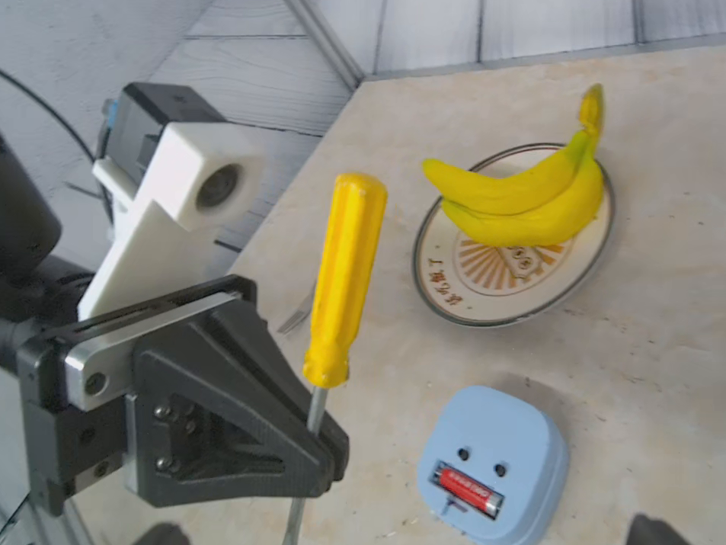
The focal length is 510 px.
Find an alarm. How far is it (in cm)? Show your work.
Pixel: (512, 448)
Opposite edges: (429, 439), (558, 501)
Size in the image = sqrt((558 - 429)^2 + (501 - 439)^2) = 143 px
Actual size: about 9.4 cm
Distance from the camera = focal length * actual size / size in the image = 510 * 9.4 / 143 = 33.5 cm
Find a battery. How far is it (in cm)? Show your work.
Pixel: (468, 492)
Opposite edges: (436, 473), (500, 508)
Size in the image = sqrt((500 - 436)^2 + (508 - 473)^2) = 73 px
Actual size: about 4.9 cm
Distance from the camera = focal length * actual size / size in the image = 510 * 4.9 / 73 = 34.2 cm
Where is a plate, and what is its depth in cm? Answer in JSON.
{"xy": [436, 275], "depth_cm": 49.0}
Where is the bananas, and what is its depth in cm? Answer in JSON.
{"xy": [527, 204], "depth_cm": 43.1}
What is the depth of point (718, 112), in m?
0.45
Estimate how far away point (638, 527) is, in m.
0.09
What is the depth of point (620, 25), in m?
0.58
